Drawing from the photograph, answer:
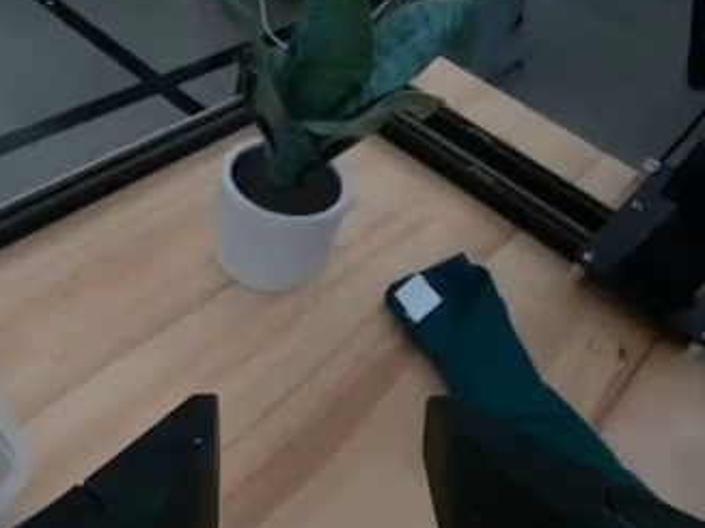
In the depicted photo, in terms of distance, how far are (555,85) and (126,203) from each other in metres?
2.670

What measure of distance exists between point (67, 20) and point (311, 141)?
2268 mm

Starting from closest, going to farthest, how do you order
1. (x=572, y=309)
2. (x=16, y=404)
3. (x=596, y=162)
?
(x=16, y=404) < (x=572, y=309) < (x=596, y=162)

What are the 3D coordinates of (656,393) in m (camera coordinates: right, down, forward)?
(0.232, 0.101, 0.564)

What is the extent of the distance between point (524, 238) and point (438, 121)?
155 mm

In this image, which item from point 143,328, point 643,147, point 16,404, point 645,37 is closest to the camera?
point 16,404

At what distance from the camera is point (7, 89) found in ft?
6.572

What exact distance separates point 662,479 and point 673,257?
18.0 cm

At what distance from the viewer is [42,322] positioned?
45.6cm

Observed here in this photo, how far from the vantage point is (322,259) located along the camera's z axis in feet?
1.746

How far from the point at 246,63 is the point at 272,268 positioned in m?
0.150

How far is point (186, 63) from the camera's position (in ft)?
7.772

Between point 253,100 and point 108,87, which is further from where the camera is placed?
point 108,87

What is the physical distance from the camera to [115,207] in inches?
21.66

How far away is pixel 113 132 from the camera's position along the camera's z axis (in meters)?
1.987

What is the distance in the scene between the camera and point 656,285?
60.6 centimetres

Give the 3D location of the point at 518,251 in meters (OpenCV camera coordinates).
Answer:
(0.144, -0.010, 0.644)

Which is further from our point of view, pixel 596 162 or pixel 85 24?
pixel 85 24

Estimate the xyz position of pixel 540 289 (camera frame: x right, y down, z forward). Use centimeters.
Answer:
(15.6, 2.3, 61.5)

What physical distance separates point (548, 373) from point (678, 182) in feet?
0.565

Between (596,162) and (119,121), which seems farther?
(119,121)

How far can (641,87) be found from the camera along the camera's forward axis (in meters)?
3.114

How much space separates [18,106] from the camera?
1.958 m
